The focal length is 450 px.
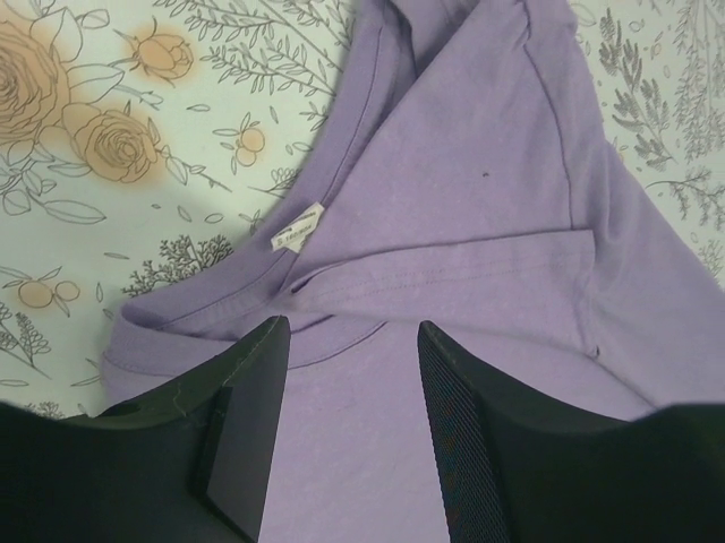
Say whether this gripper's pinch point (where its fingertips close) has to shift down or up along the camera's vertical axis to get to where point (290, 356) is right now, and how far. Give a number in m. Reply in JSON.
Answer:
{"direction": "down", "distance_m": 0.021}

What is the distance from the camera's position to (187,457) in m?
0.063

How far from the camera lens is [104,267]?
0.180 m

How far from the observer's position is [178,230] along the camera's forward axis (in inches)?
7.36

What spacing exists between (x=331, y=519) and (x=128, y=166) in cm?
21.5

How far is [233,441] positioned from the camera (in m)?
0.086

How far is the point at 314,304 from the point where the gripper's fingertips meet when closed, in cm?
5.8

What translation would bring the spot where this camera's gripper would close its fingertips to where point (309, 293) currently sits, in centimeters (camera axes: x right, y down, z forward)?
(-1.9, -1.0, 5.3)

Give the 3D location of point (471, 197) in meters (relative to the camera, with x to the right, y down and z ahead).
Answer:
(0.063, -0.042, 0.236)

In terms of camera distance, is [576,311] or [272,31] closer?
[272,31]

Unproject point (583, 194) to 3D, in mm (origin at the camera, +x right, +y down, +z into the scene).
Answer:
(137, -49, 263)

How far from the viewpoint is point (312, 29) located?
186mm

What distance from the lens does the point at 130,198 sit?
0.177 metres

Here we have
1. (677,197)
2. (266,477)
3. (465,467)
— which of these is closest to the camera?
(465,467)

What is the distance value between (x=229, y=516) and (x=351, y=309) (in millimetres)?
139

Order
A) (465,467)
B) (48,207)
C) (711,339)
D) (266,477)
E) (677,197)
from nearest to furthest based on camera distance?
(465,467)
(266,477)
(48,207)
(677,197)
(711,339)

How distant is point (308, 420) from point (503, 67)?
0.199 m

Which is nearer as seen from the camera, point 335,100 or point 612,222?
point 335,100

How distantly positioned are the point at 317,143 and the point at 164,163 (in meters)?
0.065

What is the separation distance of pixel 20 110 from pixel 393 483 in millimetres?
259

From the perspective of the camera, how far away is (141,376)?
182mm

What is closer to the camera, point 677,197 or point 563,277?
point 563,277

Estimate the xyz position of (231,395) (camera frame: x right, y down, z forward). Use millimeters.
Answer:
(-23, 23, 83)

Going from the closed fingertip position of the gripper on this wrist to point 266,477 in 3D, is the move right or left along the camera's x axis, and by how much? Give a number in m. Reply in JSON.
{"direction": "left", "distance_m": 0.022}

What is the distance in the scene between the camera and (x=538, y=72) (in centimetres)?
22.1

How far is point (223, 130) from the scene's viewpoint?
0.602 feet

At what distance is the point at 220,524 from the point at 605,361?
0.308 metres
